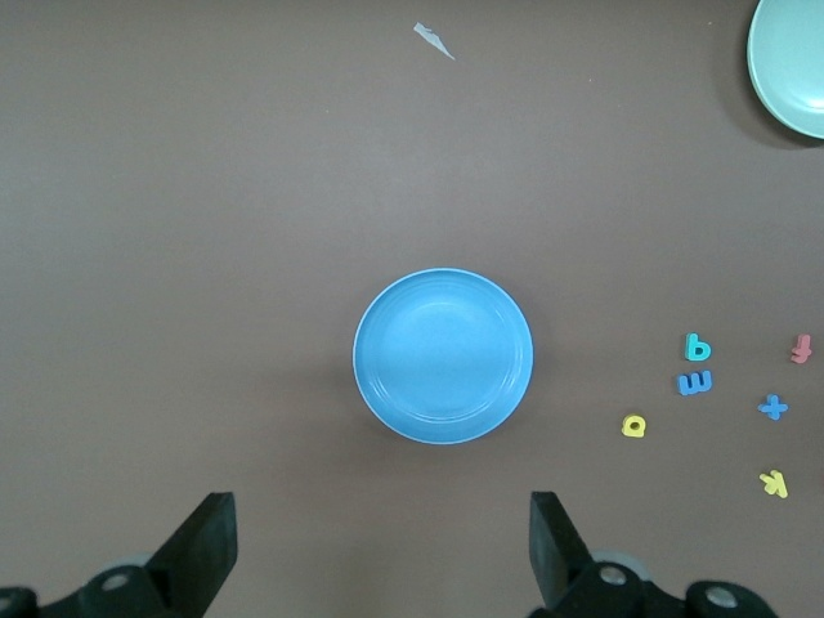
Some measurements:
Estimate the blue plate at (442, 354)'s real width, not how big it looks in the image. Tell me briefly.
197 mm or so.

